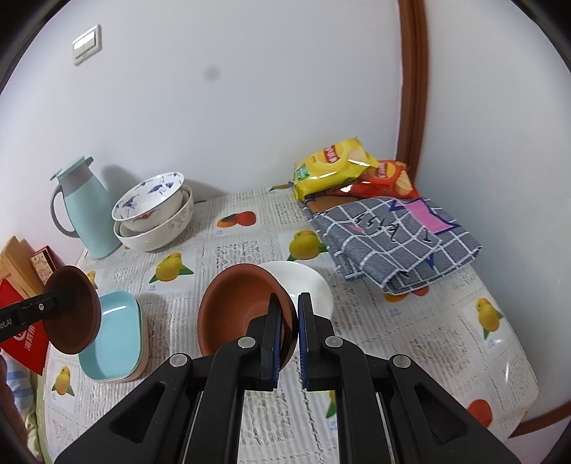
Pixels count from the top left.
Quick one: the point at [160, 273] nearer the lens than the point at [261, 357]? Yes or no? no
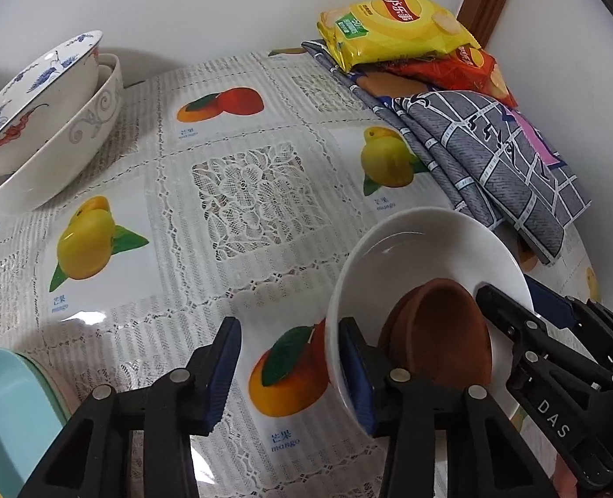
Quick one: the point at [354, 257] nearer the lens than the point at [436, 113]? Yes or no? yes
